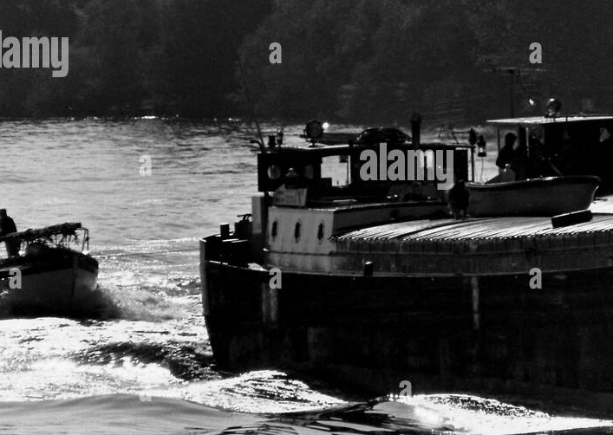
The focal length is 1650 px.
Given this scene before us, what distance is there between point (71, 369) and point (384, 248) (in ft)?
33.9

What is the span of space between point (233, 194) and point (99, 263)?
20.8 metres

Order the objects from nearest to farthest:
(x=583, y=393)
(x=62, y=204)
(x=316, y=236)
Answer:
(x=583, y=393), (x=316, y=236), (x=62, y=204)

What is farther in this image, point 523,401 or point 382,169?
point 382,169

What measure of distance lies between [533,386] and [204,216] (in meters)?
40.4

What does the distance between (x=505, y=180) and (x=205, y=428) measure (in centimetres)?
1066

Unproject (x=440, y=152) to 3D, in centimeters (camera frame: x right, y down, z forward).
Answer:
(320, -154, 3915)

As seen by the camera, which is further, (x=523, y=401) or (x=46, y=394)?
(x=46, y=394)

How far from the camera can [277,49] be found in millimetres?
56568

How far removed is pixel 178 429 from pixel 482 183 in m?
9.02

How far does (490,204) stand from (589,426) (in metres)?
7.18

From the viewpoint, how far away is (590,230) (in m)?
29.0

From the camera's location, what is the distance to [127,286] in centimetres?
5305

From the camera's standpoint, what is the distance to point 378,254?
3295cm

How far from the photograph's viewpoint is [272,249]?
1481 inches

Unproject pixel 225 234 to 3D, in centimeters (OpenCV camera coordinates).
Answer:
(-205, 43, 4221)

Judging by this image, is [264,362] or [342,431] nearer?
[342,431]

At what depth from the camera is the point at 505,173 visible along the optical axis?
125ft

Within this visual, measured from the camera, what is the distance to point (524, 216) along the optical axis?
3407 cm

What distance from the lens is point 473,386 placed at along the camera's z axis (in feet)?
102

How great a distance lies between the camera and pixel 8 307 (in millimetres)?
47559

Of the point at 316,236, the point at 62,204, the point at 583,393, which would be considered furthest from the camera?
the point at 62,204

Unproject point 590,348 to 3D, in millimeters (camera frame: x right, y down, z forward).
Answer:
(5060, 2341, 29074)
